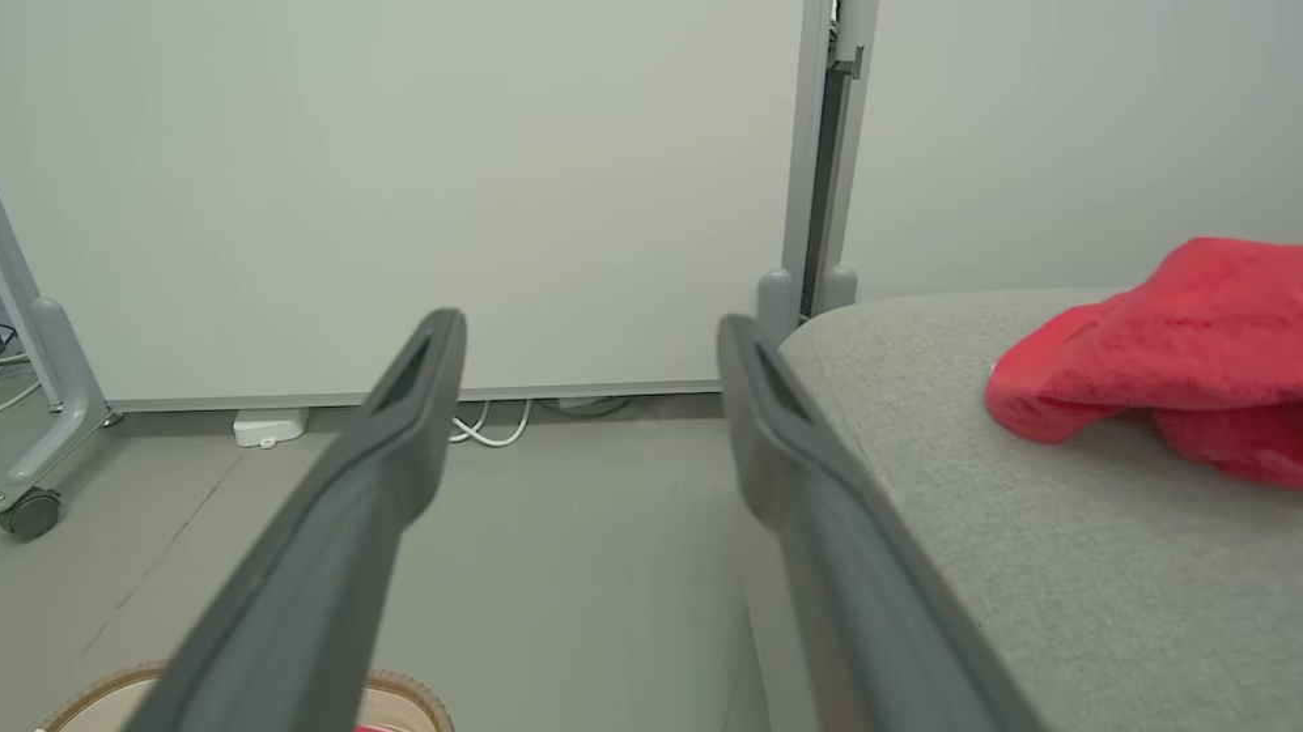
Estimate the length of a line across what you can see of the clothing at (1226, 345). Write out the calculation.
Real size ≈ 9.9 cm
Edge pixels: (1208, 464), (1243, 240)
Size in pixels = √((1243 - 1208)² + (464 - 240)²) = 227 px
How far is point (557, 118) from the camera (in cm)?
71.0
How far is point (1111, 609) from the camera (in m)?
0.23
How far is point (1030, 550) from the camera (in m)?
0.27
